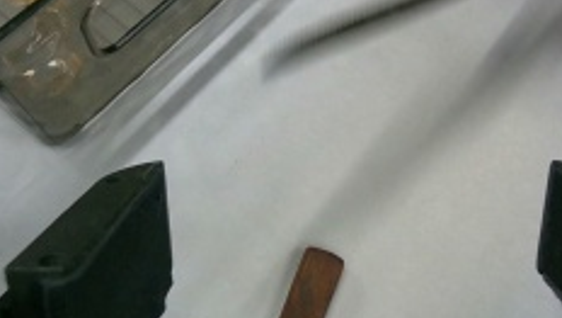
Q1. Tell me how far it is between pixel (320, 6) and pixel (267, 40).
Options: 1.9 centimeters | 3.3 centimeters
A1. 3.3 centimeters

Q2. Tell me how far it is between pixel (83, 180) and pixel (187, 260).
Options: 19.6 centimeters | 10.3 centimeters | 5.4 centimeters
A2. 5.4 centimeters

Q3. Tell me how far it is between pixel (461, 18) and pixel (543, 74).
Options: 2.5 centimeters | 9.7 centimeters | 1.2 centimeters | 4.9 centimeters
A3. 4.9 centimeters

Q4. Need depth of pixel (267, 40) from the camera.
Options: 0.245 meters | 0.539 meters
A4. 0.245 meters

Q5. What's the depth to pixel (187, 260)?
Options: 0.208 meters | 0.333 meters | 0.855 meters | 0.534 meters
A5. 0.208 meters

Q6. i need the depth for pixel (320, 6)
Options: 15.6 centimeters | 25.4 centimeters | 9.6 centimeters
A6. 25.4 centimeters

